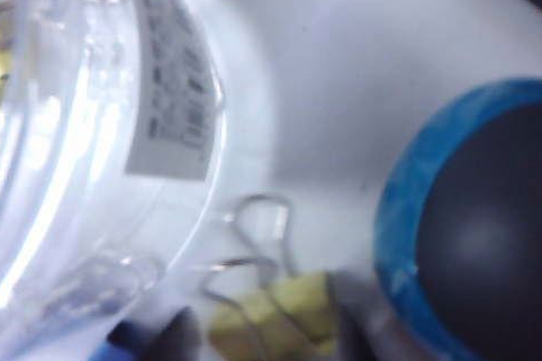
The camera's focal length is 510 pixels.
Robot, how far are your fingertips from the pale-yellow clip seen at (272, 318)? 1.5 cm.
